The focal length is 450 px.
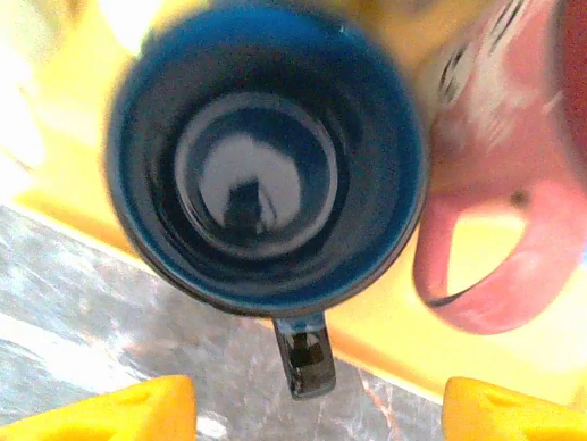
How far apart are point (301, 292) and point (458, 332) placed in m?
0.130

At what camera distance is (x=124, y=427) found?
0.226 feet

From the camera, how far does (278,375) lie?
0.213 m

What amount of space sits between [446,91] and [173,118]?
0.287 feet

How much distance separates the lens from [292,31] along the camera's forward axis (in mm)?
127

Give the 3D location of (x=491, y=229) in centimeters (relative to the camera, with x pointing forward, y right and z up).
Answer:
(22.3, 10.2, -0.4)

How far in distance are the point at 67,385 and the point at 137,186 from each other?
0.410ft

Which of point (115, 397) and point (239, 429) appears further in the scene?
point (239, 429)

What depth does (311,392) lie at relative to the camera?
0.439 ft

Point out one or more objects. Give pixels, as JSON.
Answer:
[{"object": "blue mug", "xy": [265, 177]}]

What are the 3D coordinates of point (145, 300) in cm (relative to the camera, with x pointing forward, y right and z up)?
(20.3, -6.6, -3.6)

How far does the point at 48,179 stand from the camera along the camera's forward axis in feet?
0.629

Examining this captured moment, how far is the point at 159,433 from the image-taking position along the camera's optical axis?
7.4 centimetres

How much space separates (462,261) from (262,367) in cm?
11.3

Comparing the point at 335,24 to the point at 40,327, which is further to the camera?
the point at 40,327

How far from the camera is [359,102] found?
0.450 ft

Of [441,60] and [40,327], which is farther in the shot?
[40,327]

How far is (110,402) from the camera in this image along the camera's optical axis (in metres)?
0.078
